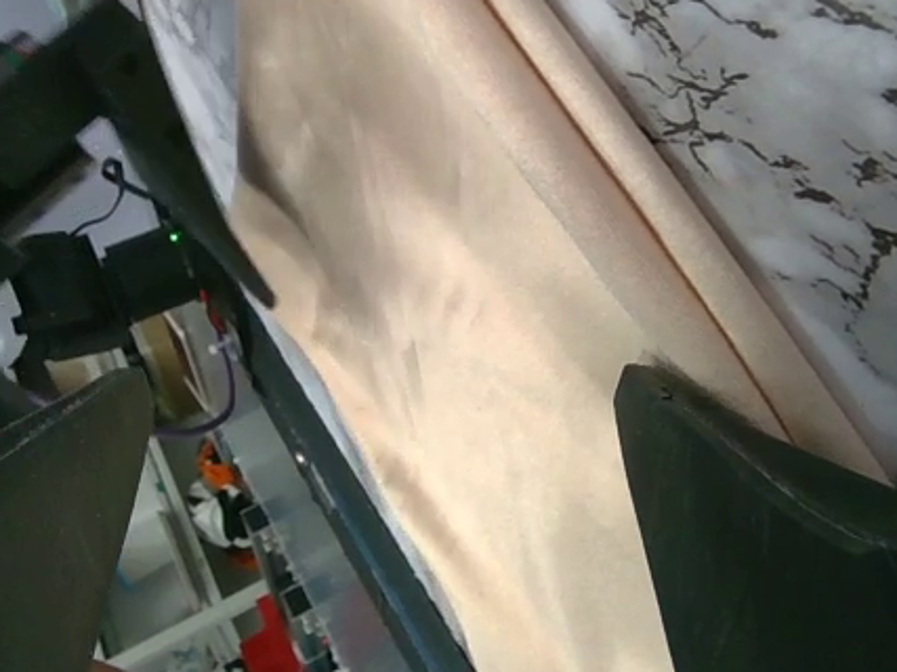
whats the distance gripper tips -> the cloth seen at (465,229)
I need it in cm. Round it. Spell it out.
six centimetres

